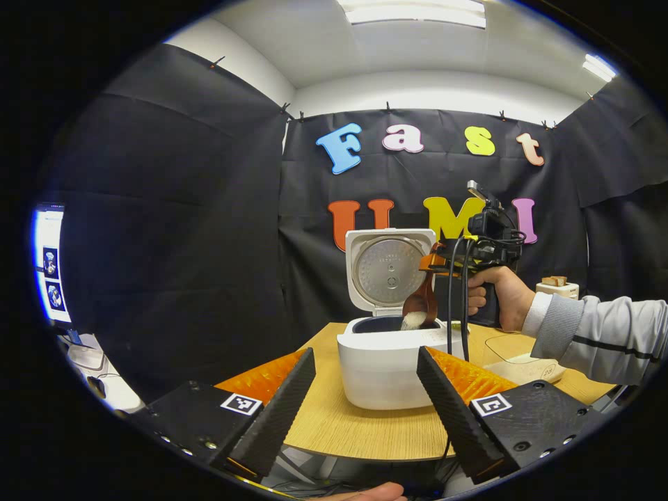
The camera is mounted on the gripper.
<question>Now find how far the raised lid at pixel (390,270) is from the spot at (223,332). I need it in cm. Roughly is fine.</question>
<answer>Approximately 76 cm.</answer>
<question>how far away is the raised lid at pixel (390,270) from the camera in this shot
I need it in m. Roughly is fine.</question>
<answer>Approximately 0.56 m.</answer>
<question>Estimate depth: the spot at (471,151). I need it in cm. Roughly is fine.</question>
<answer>Approximately 98 cm.</answer>
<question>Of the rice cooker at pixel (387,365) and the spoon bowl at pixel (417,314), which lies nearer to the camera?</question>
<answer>The rice cooker.</answer>
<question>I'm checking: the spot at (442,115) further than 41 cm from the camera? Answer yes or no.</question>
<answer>Yes.</answer>
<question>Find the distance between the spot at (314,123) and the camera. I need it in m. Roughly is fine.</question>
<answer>Approximately 1.20 m.</answer>
